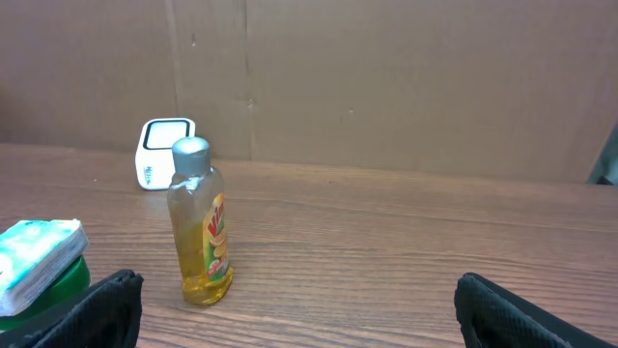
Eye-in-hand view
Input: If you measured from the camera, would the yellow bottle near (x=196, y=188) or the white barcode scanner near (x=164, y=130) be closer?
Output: The yellow bottle.
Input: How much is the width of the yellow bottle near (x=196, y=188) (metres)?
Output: 0.045 m.
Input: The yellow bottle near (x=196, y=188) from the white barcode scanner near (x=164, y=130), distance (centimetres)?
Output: 32.7 cm.
